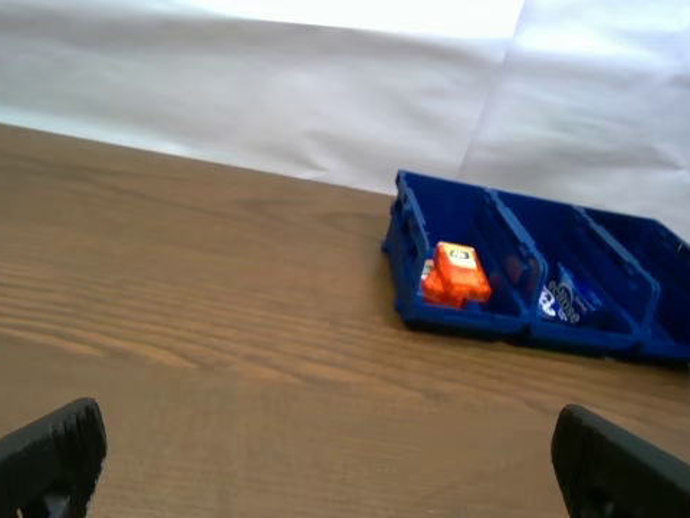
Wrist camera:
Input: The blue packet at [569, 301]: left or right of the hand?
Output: For the blue packet at [569, 301], it's right.
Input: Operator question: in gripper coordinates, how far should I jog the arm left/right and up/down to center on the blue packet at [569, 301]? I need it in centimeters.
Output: It's 21.7 centimeters to the right and 15.7 centimeters down.
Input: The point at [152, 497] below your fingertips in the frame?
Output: Yes.
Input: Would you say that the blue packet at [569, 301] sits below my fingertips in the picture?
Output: No.
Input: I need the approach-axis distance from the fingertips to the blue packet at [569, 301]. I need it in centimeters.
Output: 31.9 centimeters along the approach axis.
